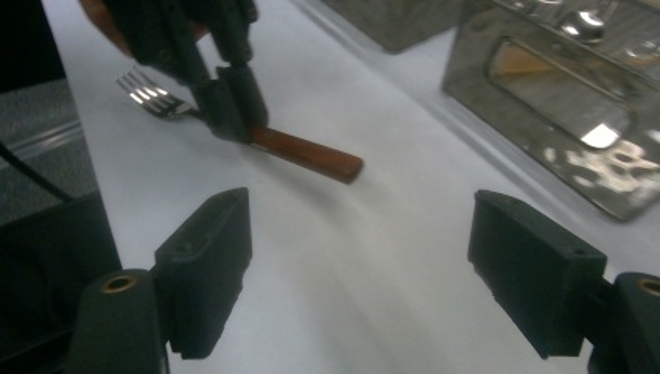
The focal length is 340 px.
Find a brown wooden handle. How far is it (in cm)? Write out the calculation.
Position in the image: (335, 164)
Edges: (300, 164), (308, 141)
Apparent size = √((308 - 300)² + (164 - 141)²) = 24 px
Real size ≈ 1.4 cm
Depth = focal length × real size / apparent size = 340 × 1.4 / 24 = 19.8 cm
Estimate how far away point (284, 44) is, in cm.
29.8
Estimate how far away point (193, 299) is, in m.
0.07
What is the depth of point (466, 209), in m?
0.20
